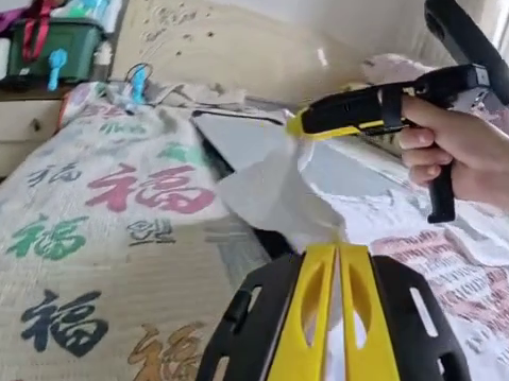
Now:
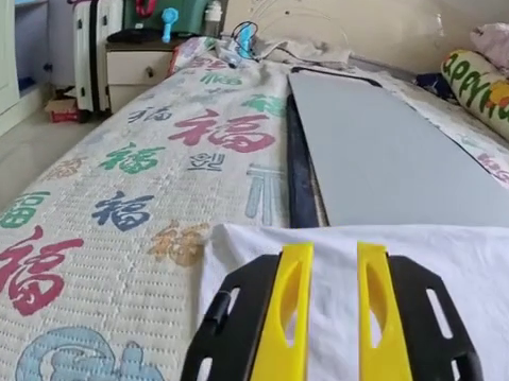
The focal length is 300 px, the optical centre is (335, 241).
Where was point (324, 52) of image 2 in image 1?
[220, 94]
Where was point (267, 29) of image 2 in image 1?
[159, 71]
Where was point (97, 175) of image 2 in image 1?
[7, 267]
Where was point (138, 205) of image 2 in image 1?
[84, 309]
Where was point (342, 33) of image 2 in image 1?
[233, 73]
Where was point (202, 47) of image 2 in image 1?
[93, 93]
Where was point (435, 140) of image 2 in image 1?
[364, 175]
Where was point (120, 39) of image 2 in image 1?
[5, 88]
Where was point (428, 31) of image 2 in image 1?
[315, 67]
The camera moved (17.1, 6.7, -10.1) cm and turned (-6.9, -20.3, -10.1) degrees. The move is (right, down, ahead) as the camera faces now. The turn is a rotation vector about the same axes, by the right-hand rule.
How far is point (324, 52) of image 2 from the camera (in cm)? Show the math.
In image 1: (220, 94)
Lens distortion: too large to triangulate
Estimated depth ≈ 215.6 cm
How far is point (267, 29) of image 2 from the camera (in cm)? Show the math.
In image 1: (159, 71)
Lens distortion: too large to triangulate
Estimated depth ≈ 225.7 cm
